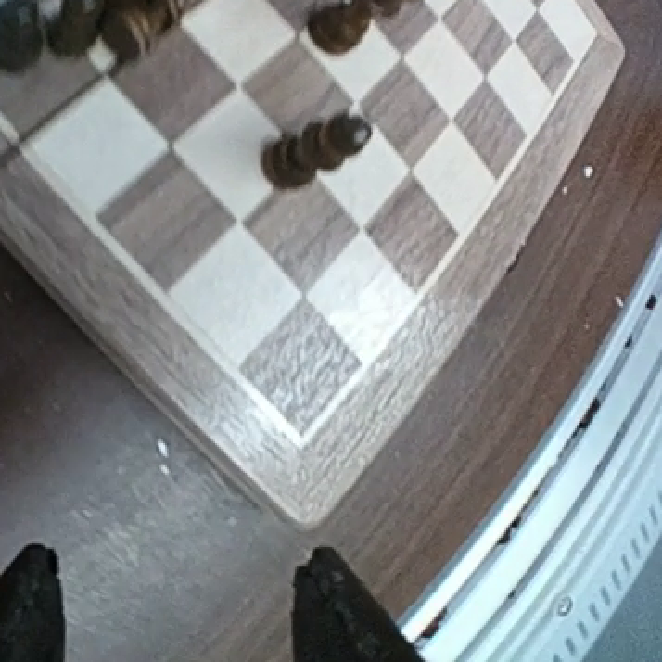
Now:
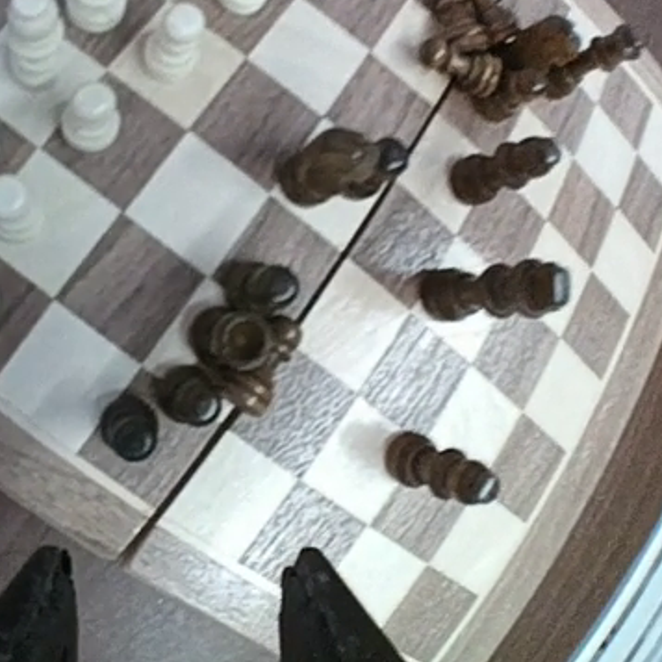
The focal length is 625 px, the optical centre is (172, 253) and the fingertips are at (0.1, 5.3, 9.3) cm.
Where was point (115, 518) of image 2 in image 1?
out of view
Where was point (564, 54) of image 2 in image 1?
out of view
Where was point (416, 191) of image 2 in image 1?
out of view
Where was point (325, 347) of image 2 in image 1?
[211, 39]
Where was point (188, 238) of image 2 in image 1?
out of view
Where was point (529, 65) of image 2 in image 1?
out of view
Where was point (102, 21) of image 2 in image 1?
out of view
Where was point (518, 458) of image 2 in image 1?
[406, 217]
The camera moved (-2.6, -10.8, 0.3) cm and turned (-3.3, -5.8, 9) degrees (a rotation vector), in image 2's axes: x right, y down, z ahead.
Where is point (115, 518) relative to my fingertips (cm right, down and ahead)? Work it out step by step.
Match in image 1: out of view, so can't triangulate
Depth by eye ≈ 16.3 cm
Right of the camera ≈ -1.6 cm
Down from the camera ≈ 7.4 cm
Offset = (right, down, depth) − fingertips = (-1.6, 7.4, 16.3) − (0.1, 5.3, 9.3) = (-1.7, 2.1, 7.0) cm
Would closing now pinch that exact spot? no
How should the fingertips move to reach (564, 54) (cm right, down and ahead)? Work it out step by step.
Match in image 1: out of view, so can't triangulate
Depth by eye ≈ 16.8 cm
Right of the camera ≈ 12.7 cm
Down from the camera ≈ -6.4 cm
Offset = (right, down, depth) − fingertips = (12.7, -6.4, 16.8) − (0.1, 5.3, 9.3) = (12.6, -11.7, 7.5) cm
Would closing now pinch that exact spot? no
